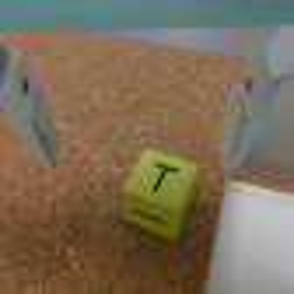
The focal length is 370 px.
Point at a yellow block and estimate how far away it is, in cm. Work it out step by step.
Pixel: (159, 197)
Edge pixels: (146, 226), (170, 156)
Size in the image = sqrt((170 - 146)**2 + (226 - 156)**2) = 74 px
Real size ~ 4.3 cm
Distance = focal length * real size / size in the image = 370 * 4.3 / 74 = 21.5 cm
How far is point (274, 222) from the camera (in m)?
0.352
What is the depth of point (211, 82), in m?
0.318
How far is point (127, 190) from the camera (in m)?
0.203
